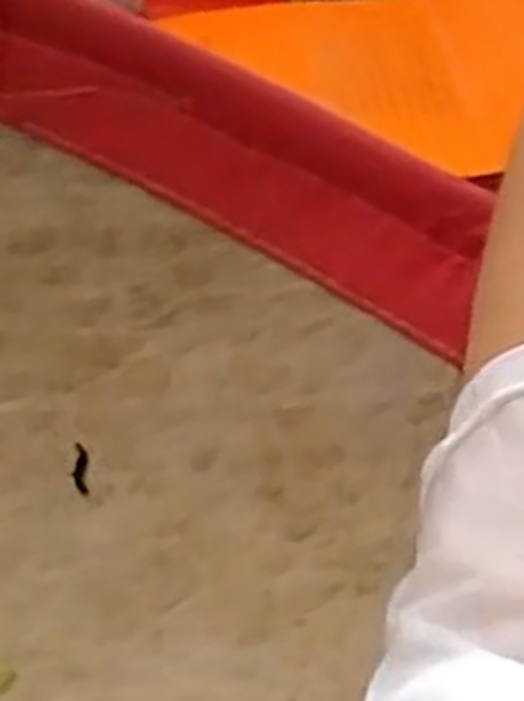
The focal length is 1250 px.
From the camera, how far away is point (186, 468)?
376 mm

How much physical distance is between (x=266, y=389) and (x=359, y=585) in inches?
2.50

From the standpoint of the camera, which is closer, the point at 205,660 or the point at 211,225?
the point at 205,660

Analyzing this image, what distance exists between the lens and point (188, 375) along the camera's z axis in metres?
0.383

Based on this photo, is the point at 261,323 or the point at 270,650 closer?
the point at 270,650

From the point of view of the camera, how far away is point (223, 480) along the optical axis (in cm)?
37.3

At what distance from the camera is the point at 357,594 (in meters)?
0.352

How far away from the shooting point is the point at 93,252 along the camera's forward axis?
393 mm

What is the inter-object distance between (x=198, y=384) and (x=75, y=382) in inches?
1.52

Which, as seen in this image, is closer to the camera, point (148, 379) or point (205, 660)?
point (205, 660)

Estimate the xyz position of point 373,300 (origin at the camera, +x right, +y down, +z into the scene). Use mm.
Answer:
(33, -15, 374)

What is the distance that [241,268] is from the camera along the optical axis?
384 mm

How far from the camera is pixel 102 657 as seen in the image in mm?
352

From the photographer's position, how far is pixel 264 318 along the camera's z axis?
382 mm

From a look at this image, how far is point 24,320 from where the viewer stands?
0.392m

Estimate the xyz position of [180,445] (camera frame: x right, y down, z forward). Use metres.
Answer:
(-0.024, 0.027, 0.379)

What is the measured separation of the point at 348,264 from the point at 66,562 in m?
0.118

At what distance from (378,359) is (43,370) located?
0.103 meters

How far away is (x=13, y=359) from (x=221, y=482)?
0.249 feet

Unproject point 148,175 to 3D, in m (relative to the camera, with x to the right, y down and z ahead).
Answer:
(-0.035, -0.054, 0.388)

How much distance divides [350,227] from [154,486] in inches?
3.75
